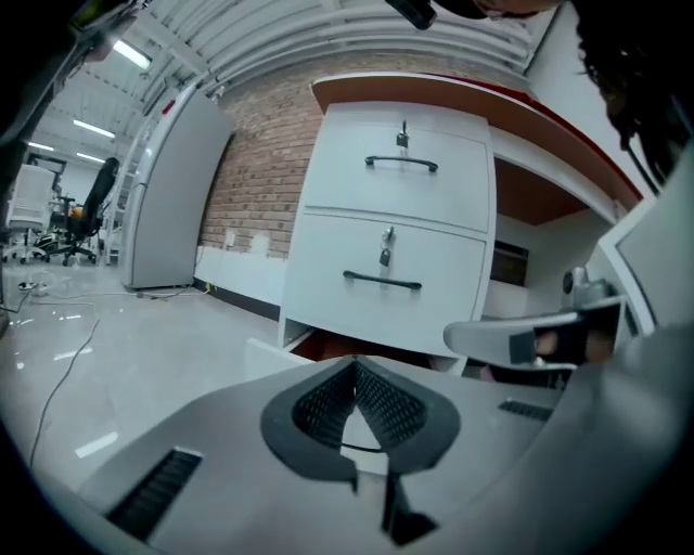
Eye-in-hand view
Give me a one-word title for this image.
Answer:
Workspace
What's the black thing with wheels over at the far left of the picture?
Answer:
It's a black office chair.
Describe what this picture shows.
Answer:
A fisheye wrist view of a black-jawed gripper in front of a white cabinet with a reddish-brown top, in a room with a brick wall and a glossy floor.
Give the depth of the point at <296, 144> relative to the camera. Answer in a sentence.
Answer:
The depth of the point at <296, 144> is 88.1 centimeters.
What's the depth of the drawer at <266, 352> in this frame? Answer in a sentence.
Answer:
Measured from the camera, the drawer at <266, 352> is 18.2 centimeters away.
